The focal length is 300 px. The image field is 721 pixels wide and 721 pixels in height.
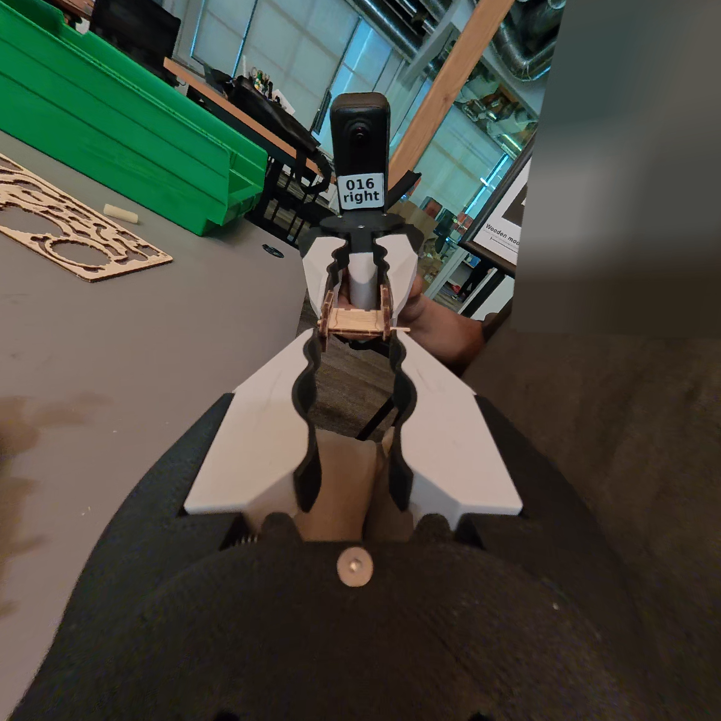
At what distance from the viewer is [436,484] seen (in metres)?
0.067

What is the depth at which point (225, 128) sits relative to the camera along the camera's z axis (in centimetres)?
45.4

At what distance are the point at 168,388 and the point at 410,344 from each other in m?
0.153

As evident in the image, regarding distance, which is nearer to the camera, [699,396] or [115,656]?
[115,656]

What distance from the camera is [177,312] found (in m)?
0.241

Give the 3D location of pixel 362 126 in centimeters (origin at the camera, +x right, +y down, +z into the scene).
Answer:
(0.1, -17.4, 22.5)

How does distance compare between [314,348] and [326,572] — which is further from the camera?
[314,348]

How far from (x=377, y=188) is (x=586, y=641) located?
29.1 cm

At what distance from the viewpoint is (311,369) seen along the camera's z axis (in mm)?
104

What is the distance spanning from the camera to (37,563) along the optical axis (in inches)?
4.12

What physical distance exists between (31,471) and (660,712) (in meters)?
0.190

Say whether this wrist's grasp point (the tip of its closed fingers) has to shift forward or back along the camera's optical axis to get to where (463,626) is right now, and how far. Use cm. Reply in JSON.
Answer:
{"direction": "back", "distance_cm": 10.9}

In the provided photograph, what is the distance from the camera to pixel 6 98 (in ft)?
0.915

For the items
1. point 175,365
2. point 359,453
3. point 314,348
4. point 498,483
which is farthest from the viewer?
point 359,453

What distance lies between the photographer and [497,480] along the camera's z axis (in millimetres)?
69

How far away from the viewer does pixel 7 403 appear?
5.27 inches

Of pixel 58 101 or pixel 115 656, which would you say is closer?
pixel 115 656

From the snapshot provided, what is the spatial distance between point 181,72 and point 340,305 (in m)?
1.529

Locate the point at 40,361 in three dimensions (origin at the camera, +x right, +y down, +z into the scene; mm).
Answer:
(-164, 0, 155)

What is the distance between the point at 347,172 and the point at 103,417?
24.2 centimetres

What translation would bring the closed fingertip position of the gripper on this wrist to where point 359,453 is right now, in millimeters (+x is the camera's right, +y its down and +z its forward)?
(0, 91, 99)

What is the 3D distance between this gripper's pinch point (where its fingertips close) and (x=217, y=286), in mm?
214

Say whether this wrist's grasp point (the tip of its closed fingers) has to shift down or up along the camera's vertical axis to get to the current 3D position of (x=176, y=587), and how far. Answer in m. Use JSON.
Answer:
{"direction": "down", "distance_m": 0.050}

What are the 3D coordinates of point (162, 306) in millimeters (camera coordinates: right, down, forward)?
(-155, -42, 236)

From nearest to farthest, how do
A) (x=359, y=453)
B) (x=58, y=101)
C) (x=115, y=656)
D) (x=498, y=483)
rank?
(x=115, y=656)
(x=498, y=483)
(x=359, y=453)
(x=58, y=101)

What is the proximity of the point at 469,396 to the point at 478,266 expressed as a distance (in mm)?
4702

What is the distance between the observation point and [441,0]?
3.597 meters
